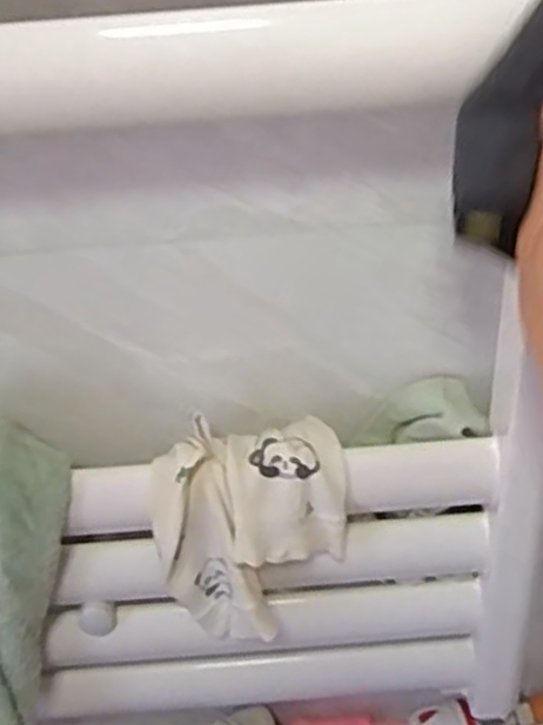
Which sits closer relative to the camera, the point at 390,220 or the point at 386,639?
the point at 390,220

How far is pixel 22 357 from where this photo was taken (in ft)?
1.666

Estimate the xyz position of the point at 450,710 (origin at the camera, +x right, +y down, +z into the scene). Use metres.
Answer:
(0.141, 0.273, 0.658)

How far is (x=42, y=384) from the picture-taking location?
52.1cm

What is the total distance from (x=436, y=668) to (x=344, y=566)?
155mm

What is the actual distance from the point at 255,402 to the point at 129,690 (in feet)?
0.816

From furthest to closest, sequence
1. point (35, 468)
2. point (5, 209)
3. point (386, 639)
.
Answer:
point (386, 639), point (35, 468), point (5, 209)

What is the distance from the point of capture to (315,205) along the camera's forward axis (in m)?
0.462

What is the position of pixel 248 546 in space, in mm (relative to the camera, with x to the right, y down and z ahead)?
(-13, 108, 487)

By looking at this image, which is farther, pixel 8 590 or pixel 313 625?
pixel 313 625

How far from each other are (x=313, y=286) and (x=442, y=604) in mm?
247

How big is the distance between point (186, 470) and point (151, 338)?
0.088m

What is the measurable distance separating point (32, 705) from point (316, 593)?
8.37 inches

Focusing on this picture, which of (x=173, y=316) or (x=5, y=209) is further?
(x=173, y=316)

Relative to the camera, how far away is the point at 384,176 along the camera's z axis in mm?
453

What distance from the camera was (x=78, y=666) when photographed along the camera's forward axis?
598 millimetres

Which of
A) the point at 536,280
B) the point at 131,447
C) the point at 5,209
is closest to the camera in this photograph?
the point at 536,280

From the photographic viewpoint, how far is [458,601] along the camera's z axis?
0.584 metres

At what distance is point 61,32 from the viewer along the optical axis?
13.68 inches

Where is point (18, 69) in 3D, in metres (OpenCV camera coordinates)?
(-0.115, -0.133, 0.366)

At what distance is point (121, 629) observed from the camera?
57.8 centimetres

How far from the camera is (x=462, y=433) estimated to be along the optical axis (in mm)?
506

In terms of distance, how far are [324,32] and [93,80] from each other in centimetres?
10.6
